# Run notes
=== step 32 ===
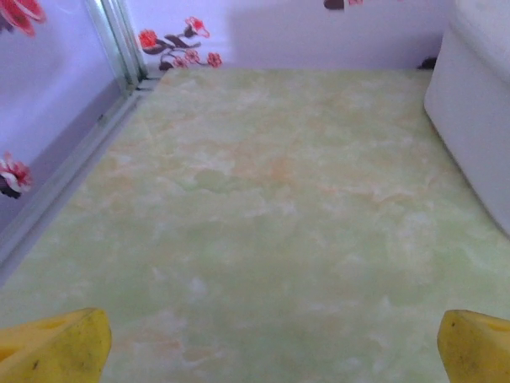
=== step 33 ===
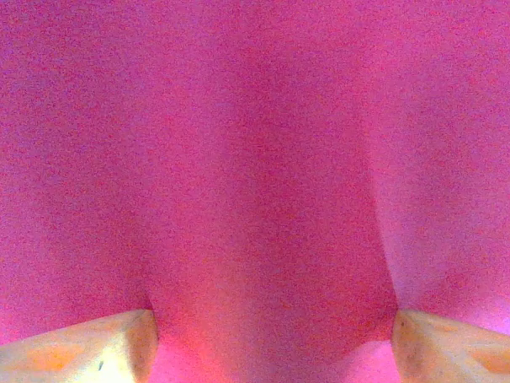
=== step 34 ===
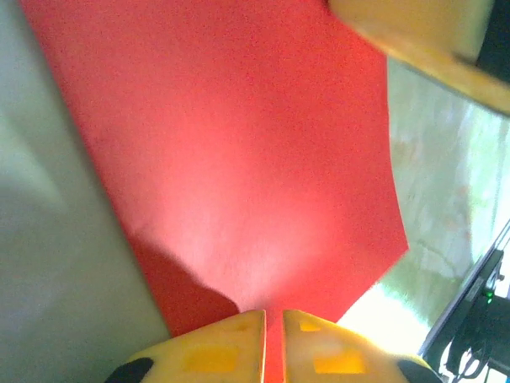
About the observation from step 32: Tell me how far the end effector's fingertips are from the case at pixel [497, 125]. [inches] 8.3 in
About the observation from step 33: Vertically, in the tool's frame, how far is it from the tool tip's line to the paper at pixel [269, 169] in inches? Up: 1.7 in
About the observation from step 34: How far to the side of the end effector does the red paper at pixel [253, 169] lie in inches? Left: 0.2 in
